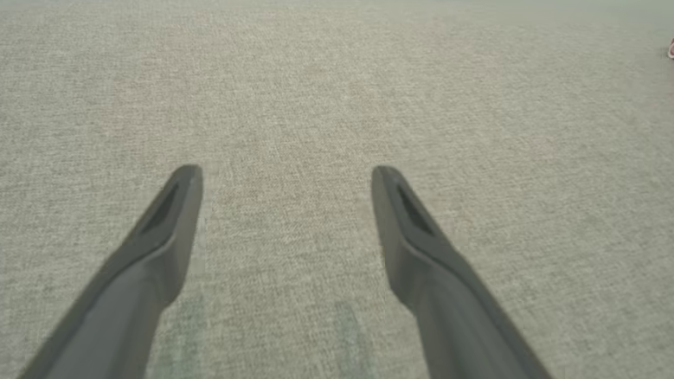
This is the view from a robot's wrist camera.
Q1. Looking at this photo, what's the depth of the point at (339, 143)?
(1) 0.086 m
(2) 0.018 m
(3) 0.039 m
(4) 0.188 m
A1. (4) 0.188 m

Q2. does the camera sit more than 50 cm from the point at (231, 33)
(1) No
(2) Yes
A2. (1) No

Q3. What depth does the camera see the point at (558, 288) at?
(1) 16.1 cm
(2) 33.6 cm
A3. (1) 16.1 cm

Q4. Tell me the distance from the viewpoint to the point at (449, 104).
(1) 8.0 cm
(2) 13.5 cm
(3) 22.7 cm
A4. (3) 22.7 cm

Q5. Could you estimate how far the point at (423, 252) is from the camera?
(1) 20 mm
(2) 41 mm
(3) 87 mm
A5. (3) 87 mm

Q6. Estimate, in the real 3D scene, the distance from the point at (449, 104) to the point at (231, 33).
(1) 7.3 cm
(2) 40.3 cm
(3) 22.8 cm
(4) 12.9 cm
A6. (4) 12.9 cm

